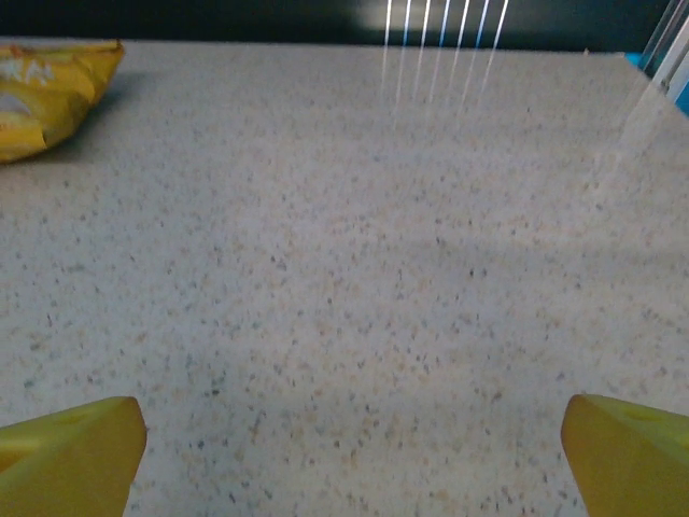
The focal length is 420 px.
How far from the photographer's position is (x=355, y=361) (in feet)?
0.580

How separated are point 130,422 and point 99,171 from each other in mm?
220

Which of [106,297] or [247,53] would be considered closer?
[106,297]

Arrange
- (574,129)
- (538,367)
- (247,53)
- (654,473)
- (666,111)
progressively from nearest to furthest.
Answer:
(654,473)
(538,367)
(574,129)
(666,111)
(247,53)

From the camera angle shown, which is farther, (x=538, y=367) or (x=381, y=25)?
(x=381, y=25)

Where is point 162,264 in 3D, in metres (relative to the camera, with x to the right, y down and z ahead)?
(-0.092, 0.001, 0.210)

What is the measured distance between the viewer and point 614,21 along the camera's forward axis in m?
0.408

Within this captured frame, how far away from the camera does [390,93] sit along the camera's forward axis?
33.7 cm

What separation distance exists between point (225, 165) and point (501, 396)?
20.6 cm

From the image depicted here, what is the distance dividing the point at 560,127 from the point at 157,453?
12.74 inches

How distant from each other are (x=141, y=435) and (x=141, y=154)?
227mm

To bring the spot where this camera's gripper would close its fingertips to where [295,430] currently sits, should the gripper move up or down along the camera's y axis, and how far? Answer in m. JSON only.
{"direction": "down", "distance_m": 0.028}

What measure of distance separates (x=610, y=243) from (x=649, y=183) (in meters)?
0.074

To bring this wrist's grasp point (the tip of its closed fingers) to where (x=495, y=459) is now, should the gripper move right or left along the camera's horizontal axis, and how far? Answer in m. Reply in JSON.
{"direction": "right", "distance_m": 0.053}

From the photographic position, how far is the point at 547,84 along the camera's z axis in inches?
14.02

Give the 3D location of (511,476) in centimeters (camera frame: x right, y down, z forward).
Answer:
(5.9, 7.5, 14.8)

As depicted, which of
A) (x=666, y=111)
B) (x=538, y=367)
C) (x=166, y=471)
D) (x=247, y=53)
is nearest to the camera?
(x=166, y=471)

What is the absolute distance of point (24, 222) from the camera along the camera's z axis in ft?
0.746

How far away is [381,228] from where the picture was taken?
9.10 inches

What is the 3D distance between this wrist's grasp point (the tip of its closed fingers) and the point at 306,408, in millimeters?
74

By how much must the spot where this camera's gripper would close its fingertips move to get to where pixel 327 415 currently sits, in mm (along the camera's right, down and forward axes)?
(-8, 24, 68)

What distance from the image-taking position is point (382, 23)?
1.338ft

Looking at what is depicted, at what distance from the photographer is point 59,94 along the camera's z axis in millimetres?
260

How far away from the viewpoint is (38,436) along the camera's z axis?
0.239ft

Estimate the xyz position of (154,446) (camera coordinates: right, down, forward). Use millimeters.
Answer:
(-69, 66, 151)

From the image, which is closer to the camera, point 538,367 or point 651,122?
point 538,367

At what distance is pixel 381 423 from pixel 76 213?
0.200 meters
